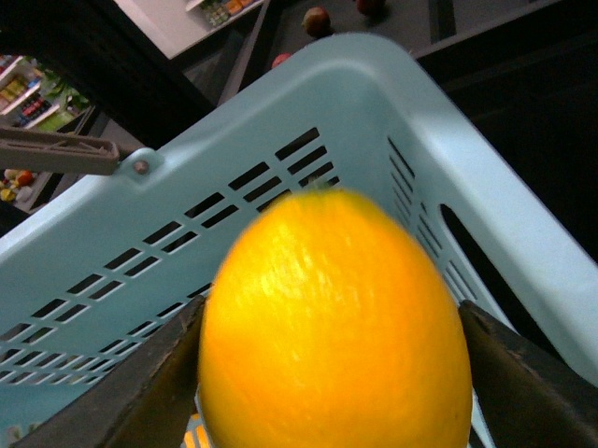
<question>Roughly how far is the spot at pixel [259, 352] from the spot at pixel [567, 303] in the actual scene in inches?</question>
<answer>3.4 in.</answer>
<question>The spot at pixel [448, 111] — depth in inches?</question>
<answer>5.5 in.</answer>
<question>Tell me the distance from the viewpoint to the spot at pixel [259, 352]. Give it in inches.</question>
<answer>2.8 in.</answer>
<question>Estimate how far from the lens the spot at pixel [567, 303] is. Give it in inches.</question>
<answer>3.9 in.</answer>
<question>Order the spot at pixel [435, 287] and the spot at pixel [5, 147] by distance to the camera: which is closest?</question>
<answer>The spot at pixel [435, 287].</answer>
